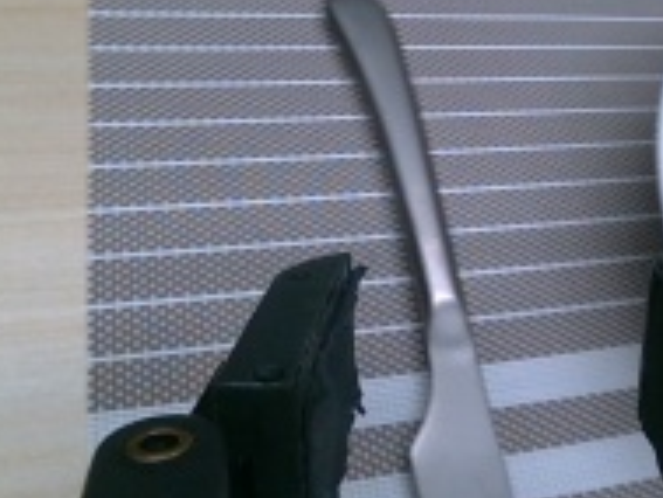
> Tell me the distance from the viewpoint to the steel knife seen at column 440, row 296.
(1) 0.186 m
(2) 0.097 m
(1) 0.186 m
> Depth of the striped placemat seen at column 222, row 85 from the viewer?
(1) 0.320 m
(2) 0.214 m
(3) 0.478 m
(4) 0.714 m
(2) 0.214 m
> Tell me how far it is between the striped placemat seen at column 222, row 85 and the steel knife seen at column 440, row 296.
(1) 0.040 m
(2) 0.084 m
(2) 0.084 m
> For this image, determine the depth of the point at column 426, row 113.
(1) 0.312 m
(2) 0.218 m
(2) 0.218 m
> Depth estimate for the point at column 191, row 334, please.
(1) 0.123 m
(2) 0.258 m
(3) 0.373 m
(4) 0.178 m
(4) 0.178 m
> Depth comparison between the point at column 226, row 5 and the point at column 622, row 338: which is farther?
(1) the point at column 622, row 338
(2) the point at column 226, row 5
(2) the point at column 226, row 5
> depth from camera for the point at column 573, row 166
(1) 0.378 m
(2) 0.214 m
(2) 0.214 m
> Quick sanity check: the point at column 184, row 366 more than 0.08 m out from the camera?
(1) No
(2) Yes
(2) Yes
